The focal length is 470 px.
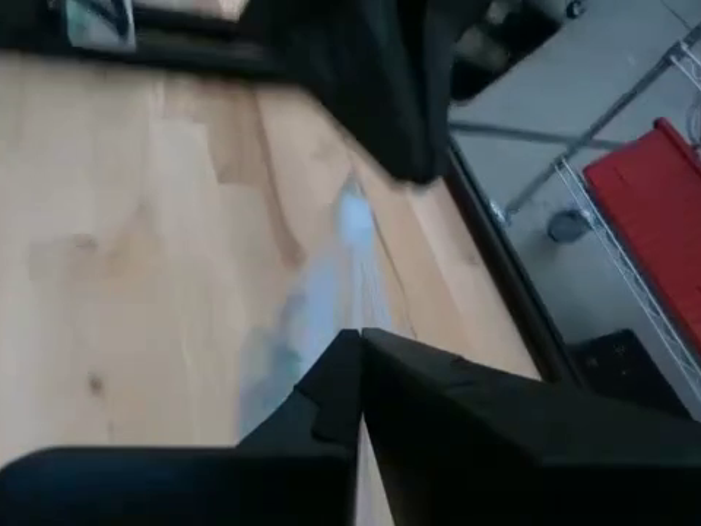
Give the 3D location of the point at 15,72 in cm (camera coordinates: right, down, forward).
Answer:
(-25.5, -14.5, 33.7)

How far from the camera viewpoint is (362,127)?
0.474ft

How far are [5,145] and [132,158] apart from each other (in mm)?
81

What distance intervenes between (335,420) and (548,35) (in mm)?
204

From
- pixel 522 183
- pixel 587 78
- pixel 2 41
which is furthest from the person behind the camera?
pixel 587 78

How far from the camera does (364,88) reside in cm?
14.1

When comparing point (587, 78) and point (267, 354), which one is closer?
point (267, 354)

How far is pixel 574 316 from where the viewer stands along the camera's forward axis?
1.595 metres

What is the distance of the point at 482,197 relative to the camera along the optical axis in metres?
0.452

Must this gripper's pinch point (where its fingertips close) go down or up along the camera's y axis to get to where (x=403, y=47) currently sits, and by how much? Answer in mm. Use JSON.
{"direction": "up", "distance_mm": 87}

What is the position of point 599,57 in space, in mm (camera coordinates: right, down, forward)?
(1529, -1268, 3042)

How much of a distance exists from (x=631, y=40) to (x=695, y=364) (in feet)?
10.585

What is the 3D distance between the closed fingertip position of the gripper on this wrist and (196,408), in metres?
0.190

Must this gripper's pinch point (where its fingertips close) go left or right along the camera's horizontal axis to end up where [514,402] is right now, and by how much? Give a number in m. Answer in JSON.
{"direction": "right", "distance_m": 0.019}

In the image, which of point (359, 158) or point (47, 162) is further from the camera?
point (359, 158)

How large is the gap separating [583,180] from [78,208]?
51.54 inches

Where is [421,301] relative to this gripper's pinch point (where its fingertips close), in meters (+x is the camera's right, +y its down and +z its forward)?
(0.053, 0.011, 0.270)

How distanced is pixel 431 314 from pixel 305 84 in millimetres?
255

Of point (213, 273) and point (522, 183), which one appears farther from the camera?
point (522, 183)

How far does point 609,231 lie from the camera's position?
4.077ft

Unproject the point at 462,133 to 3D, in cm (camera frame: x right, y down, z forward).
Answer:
(43.9, -51.4, 192.2)

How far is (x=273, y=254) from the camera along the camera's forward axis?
34.4 centimetres

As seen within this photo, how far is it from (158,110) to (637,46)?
156.67 inches

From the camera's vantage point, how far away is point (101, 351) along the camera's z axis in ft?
0.844

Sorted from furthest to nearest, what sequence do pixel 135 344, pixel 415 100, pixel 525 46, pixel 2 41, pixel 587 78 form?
pixel 587 78 > pixel 2 41 > pixel 135 344 > pixel 525 46 > pixel 415 100

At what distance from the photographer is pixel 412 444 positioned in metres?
0.071

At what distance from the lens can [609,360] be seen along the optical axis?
0.662m
